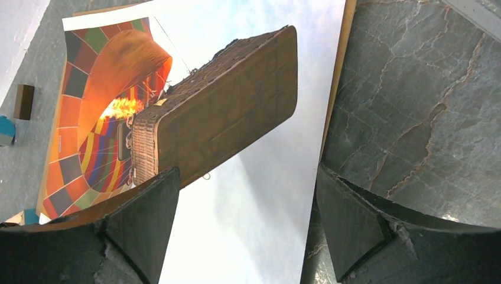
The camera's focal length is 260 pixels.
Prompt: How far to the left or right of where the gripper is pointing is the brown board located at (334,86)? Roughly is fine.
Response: 0.06 meters to the right or so.

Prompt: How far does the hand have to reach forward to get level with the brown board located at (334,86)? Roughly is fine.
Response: 0.05 meters ahead.

